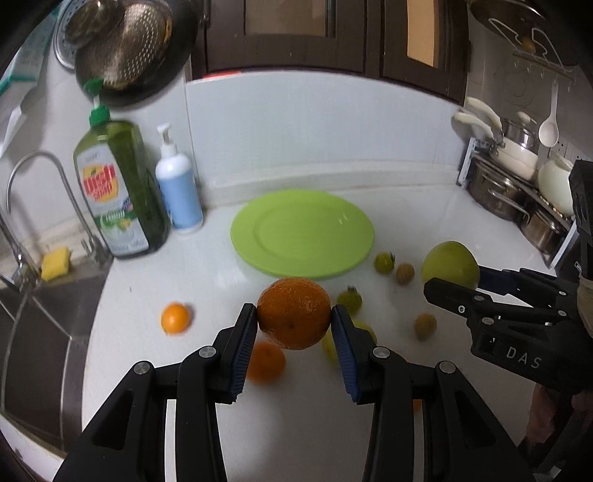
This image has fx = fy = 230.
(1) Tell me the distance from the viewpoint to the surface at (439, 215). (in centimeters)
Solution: ~42.3cm.
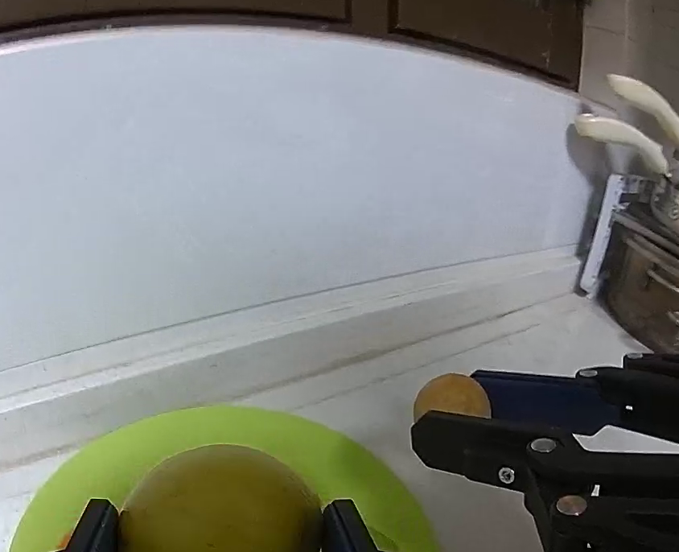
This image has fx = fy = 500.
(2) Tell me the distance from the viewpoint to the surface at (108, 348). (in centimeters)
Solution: ~28.4cm.
